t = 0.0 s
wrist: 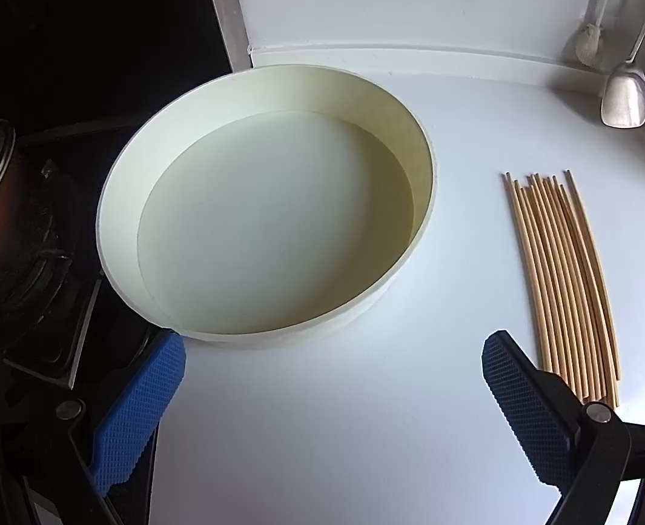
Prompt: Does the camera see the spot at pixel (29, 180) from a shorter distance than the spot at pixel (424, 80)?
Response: Yes.

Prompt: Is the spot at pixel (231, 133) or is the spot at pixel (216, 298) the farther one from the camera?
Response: It would be the spot at pixel (231, 133).

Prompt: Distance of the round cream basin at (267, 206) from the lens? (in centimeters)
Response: Around 33.3cm.

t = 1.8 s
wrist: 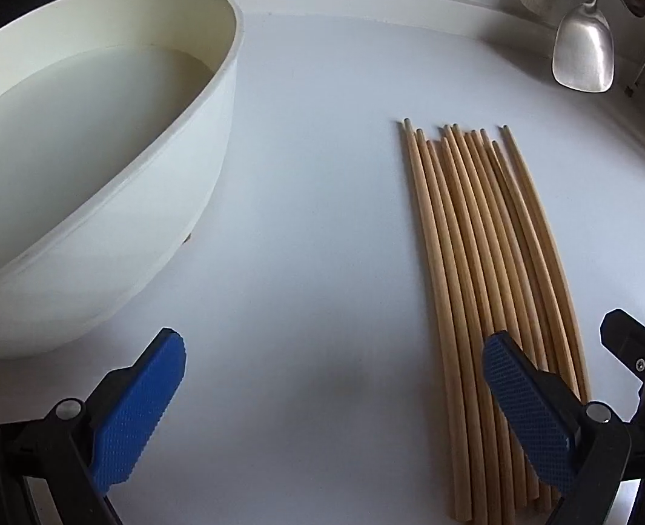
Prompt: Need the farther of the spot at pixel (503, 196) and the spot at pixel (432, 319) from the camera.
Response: It's the spot at pixel (503, 196).

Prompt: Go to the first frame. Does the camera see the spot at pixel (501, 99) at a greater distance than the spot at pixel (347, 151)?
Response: Yes.

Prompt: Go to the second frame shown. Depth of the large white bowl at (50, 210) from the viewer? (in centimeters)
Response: The large white bowl at (50, 210) sits about 15.8cm away.

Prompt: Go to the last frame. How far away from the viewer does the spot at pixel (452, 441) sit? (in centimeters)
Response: Approximately 14.3cm.

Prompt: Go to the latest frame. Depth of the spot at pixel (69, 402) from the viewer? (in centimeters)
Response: The spot at pixel (69, 402) sits about 6.9cm away.

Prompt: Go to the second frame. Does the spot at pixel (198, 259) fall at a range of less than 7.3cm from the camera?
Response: No.

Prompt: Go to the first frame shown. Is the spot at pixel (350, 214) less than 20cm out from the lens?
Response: No.

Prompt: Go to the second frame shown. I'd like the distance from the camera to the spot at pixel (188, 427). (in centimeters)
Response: Somewhere near 13.9cm.

